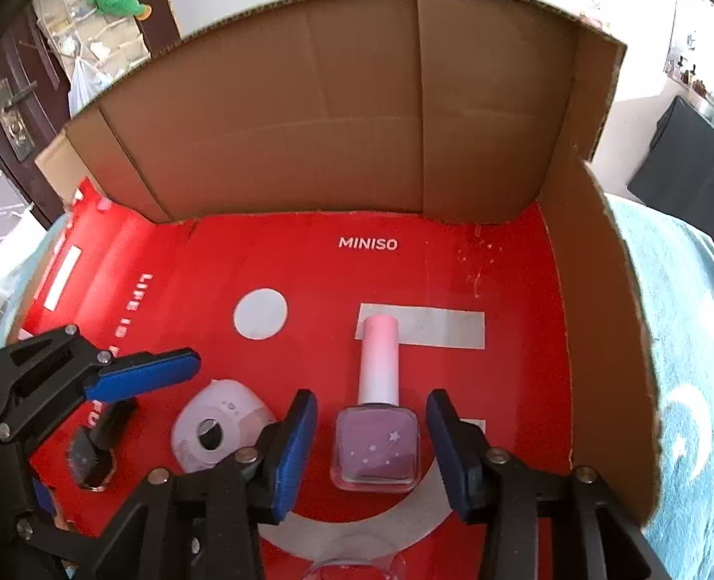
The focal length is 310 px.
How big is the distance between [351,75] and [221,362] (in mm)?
158

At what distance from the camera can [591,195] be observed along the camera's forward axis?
90 mm

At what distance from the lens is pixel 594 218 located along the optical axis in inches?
3.46

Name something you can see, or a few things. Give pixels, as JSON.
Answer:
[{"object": "wooden door", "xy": [13, 95]}, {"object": "teal moon-patterned rug", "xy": [697, 422]}]

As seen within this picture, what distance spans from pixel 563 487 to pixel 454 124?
0.494 feet

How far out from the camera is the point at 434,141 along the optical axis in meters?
0.14

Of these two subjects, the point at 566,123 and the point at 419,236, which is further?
the point at 419,236

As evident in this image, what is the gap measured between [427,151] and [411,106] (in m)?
0.03

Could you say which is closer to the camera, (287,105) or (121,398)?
(121,398)

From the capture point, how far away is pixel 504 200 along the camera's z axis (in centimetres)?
15.7

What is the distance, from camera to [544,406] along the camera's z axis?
4.09 inches

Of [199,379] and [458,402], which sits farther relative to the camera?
[199,379]

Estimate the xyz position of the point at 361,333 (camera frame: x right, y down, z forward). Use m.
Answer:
(0.002, 0.022, 0.153)

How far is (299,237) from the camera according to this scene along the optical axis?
192 millimetres

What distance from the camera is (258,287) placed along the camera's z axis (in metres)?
0.18

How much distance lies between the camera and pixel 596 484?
0.168 feet

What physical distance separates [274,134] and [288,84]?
0.111 feet

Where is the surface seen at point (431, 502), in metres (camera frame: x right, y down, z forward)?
(0.031, 0.088, 0.104)
